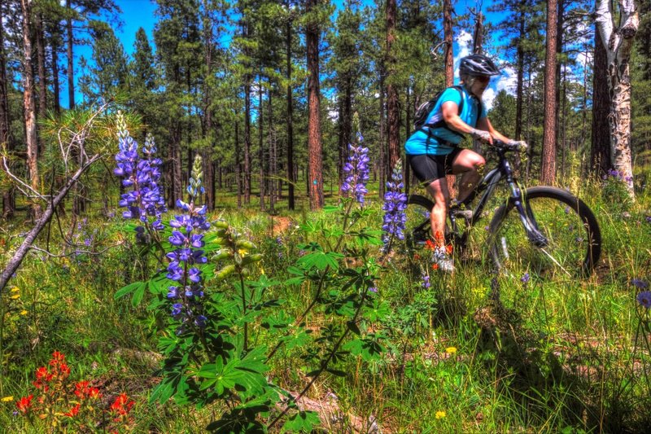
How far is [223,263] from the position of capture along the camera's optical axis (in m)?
1.69

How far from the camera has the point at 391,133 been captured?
1377 centimetres

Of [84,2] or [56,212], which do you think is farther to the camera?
[84,2]

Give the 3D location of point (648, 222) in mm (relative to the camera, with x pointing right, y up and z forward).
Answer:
(3182, -56, 3537)

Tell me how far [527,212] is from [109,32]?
17.9 metres

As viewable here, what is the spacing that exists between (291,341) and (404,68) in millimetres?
13185

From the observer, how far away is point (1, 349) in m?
2.17

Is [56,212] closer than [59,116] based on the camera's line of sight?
Yes

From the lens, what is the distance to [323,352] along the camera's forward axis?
7.00 feet

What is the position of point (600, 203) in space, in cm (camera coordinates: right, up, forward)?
(331, 16, 433)

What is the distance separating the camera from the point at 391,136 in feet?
45.1

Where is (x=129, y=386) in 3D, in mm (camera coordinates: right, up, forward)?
(-1132, -979, 2074)

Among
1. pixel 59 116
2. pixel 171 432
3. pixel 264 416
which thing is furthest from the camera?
pixel 59 116

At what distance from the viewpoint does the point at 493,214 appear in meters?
3.33

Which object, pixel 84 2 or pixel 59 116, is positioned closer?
pixel 59 116

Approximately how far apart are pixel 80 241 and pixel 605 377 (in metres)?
5.49

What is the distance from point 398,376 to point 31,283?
381 centimetres

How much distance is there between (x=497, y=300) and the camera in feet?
7.66

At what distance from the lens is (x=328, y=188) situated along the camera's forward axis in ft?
209

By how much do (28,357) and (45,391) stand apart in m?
0.87

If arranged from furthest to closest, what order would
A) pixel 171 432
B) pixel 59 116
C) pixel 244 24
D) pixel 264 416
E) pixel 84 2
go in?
pixel 244 24
pixel 84 2
pixel 59 116
pixel 171 432
pixel 264 416

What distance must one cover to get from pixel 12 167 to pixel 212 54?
71.5 feet

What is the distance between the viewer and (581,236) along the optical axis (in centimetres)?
301
